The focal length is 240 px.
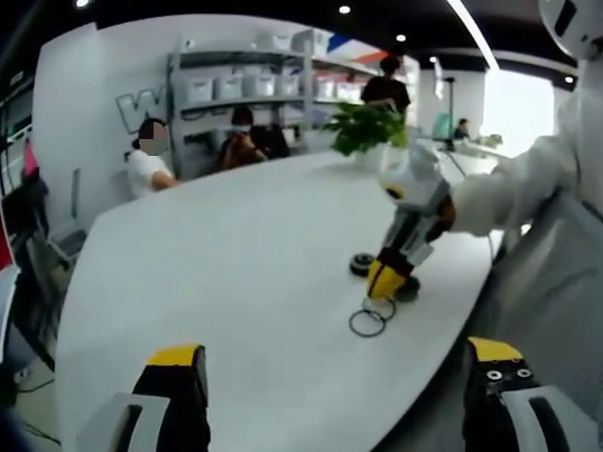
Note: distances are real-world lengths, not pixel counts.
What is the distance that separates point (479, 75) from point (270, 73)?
4187 mm

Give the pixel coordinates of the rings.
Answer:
[367, 320]

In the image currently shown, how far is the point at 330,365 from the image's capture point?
21.9 cm

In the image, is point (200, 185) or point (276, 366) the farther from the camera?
point (200, 185)

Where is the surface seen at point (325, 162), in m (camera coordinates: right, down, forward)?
(0.119, -0.328, 1.187)

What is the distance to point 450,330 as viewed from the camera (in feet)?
0.754

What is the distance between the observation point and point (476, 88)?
10.784 ft

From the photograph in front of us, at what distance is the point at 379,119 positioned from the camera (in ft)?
2.749

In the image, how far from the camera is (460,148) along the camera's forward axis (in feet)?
7.570

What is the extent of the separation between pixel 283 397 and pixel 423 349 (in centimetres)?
16.1

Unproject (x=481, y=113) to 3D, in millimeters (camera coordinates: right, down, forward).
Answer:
(3557, -2363, 3418)

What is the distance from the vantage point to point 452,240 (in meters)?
0.417

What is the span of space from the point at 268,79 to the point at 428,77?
3.905 metres

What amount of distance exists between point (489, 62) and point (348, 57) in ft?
9.124

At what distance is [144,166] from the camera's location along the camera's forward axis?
112.5 centimetres

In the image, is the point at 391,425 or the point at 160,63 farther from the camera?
the point at 160,63

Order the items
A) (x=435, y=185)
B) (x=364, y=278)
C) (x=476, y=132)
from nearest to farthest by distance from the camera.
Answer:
1. (x=435, y=185)
2. (x=364, y=278)
3. (x=476, y=132)

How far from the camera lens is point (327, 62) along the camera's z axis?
235.7cm

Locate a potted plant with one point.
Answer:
(365, 130)
